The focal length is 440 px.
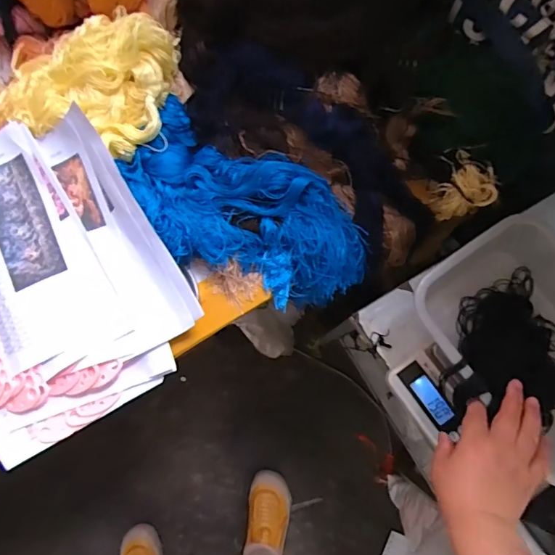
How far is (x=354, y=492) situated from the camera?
3.652 feet

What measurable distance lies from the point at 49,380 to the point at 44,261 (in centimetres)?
14.3

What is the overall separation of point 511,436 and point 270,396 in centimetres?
76.9

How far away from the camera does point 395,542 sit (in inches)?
41.44

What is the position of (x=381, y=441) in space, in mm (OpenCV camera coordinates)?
(268, 424, 1126)

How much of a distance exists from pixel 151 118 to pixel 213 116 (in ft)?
0.25

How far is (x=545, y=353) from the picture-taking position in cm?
56.4

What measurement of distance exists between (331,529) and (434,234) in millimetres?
797

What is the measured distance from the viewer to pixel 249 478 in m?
1.13

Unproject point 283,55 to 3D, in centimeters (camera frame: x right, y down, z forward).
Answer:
(0.7, -26.3, 51.7)

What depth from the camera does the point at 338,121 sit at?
0.49 m

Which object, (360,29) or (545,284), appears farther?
(545,284)

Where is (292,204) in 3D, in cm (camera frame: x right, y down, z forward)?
(1.9, -8.9, 53.6)

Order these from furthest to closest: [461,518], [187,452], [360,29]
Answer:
1. [187,452]
2. [360,29]
3. [461,518]

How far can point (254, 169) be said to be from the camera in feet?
1.75

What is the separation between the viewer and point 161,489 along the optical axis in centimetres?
110.0

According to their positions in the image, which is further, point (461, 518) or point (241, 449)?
point (241, 449)

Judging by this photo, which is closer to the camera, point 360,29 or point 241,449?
point 360,29

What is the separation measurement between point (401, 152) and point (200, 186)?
0.881 ft

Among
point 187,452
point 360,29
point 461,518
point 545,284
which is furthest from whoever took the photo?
point 187,452

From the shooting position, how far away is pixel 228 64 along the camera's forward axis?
21.11 inches

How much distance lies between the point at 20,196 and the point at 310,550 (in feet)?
3.40

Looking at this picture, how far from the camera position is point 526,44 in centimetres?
50.6
